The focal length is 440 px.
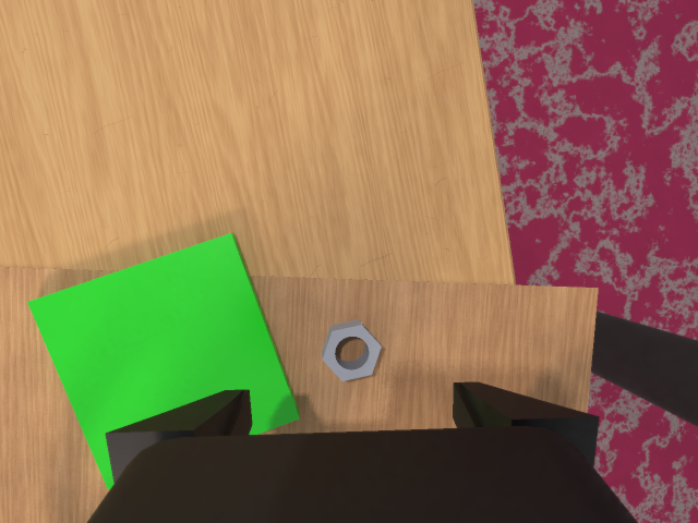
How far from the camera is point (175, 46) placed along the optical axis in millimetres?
210

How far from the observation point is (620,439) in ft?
3.888

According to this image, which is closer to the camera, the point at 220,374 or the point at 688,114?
the point at 220,374

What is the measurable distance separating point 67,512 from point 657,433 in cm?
141.8

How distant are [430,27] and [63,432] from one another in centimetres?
27.1

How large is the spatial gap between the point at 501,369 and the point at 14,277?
0.249 meters

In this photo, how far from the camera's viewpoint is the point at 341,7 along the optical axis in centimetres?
21.6

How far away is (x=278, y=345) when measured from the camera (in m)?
0.226

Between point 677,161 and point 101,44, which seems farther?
point 677,161

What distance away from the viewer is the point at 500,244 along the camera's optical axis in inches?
9.17

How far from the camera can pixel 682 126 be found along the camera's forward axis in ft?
3.711

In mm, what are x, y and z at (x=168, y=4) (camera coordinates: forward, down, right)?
(208, -121, -85)

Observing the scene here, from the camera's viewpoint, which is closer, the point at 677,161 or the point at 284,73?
the point at 284,73

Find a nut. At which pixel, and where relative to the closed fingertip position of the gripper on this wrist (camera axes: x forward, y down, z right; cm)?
(358, 364), offset (7.3, 0.4, 0.4)

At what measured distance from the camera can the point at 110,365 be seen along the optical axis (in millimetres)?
212

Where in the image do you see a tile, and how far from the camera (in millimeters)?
(164, 342), 213 millimeters

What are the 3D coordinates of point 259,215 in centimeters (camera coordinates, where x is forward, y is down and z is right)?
(22.0, -2.3, -4.5)

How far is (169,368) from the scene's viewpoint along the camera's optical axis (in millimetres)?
215

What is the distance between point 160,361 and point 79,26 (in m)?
0.161
